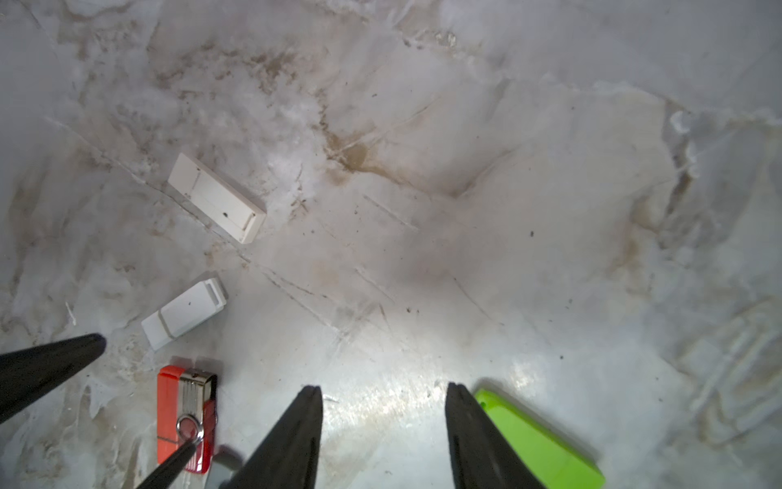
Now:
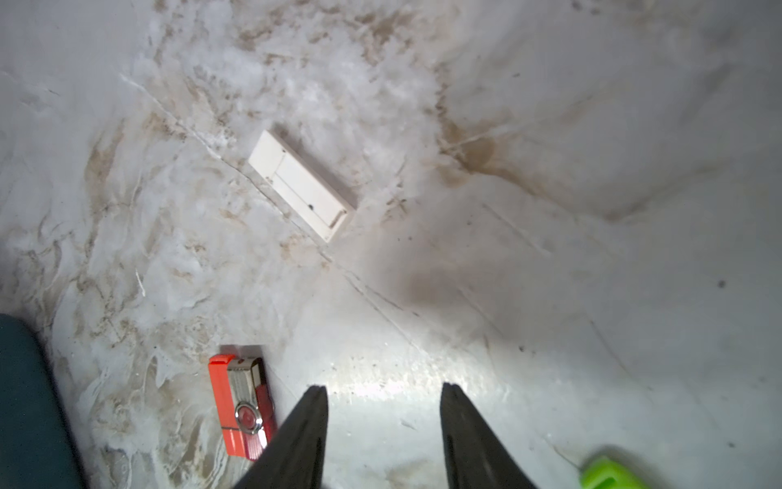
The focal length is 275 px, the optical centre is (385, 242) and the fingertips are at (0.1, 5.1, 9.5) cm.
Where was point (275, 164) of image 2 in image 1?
[191, 181]
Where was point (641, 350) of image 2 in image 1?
[490, 295]
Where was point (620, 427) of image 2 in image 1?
[488, 361]
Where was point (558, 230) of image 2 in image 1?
[420, 209]
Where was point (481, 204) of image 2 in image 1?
[362, 196]
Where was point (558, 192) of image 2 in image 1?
[415, 179]
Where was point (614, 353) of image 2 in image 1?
[473, 301]
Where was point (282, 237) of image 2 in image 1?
[205, 246]
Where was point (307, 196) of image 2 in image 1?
[222, 206]
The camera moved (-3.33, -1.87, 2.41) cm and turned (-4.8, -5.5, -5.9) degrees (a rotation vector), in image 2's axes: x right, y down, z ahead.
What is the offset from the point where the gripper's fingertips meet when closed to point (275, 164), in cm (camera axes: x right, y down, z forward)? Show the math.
Match in image 1: (191, 181)
Lens distortion: small
Corrected for the turn = (191, 181) rotated by (4.8, 5.5, 5.9) degrees = (232, 143)
Disparity in x = 232 - 275 = -43 px
Pixels from centre = 232 - 385 = -153 px
Depth = (focal length × move right - pixels from centre × move ahead) / disparity = (275 × (-3.33) - (-153) × 2.41) / (-43) = (-915.75 - (-368.73)) / (-43) = -547.02 / (-43) = 12.7 cm
Right of the camera ≈ -5.1 cm
Down from the camera ≈ -3.4 cm
Offset = (right, down, depth) - fingertips = (-5.1, -3.4, 12.7) - (0.1, 5.1, 9.5) = (-5.2, -8.5, 3.2) cm
Between the fingers? no
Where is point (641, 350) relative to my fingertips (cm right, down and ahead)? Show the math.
Match in image 1: (490, 295)
Lens distortion: small
Corrected for the turn = (490, 295) rotated by (4.8, 5.5, 5.9) degrees = (515, 285)
Disparity in x = 515 - 641 = -126 px
Pixels from centre = 515 - 385 = 130 px
Depth = (focal length × move right - pixels from centre × move ahead) / disparity = (275 × (-3.33) - 130 × 2.41) / (-126) = (-915.75 - 313.3) / (-126) = -1229.05 / (-126) = 9.8 cm
Right of the camera ≈ 9.1 cm
Down from the camera ≈ 3.6 cm
Offset = (right, down, depth) - fingertips = (9.1, 3.6, 9.8) - (0.1, 5.1, 9.5) = (9.0, -1.5, 0.3) cm
Between the fingers? no
